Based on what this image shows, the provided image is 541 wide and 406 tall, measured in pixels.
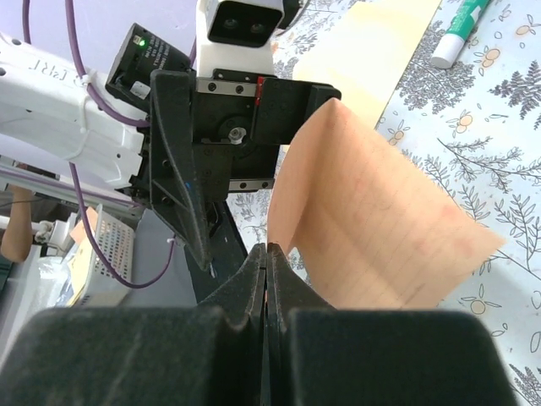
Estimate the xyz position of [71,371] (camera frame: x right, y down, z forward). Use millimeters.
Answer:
(-18, 15, 29)

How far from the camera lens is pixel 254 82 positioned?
23.9cm

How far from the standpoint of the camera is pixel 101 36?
679 millimetres

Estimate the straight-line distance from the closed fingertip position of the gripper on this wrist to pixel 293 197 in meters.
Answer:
0.047

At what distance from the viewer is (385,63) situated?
14.44 inches

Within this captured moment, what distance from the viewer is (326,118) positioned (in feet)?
0.599

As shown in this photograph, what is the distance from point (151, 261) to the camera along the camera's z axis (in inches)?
28.45

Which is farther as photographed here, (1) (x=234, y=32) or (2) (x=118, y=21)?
(2) (x=118, y=21)

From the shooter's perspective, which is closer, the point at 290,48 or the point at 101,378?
the point at 101,378

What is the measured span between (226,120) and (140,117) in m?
0.139

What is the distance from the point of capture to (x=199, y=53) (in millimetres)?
220

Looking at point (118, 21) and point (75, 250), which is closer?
point (118, 21)

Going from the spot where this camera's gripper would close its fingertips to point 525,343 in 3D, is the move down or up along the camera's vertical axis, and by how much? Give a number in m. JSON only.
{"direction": "down", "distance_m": 0.064}

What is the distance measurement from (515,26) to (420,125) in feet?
0.330

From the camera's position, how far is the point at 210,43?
0.220 m

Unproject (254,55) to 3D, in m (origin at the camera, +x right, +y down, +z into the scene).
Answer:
(-0.011, -0.108, 0.235)

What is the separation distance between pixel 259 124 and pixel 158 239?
56.1cm

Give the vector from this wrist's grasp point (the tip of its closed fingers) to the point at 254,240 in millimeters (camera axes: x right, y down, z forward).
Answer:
(-21, 27, 302)

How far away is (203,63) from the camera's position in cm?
22.2

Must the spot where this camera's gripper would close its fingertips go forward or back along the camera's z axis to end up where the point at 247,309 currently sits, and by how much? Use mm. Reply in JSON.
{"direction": "back", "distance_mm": 71}

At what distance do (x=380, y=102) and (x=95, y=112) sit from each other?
11.65 inches

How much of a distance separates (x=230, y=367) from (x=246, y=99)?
0.226 metres

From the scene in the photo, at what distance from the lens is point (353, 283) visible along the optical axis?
7.11 inches

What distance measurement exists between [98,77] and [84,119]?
0.153 ft

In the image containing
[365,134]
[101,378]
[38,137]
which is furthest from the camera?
[38,137]

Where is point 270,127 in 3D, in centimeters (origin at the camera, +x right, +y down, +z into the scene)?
(-0.1, -6.0, 25.2)

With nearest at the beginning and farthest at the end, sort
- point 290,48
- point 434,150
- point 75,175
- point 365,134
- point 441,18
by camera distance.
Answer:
1. point 365,134
2. point 434,150
3. point 441,18
4. point 75,175
5. point 290,48
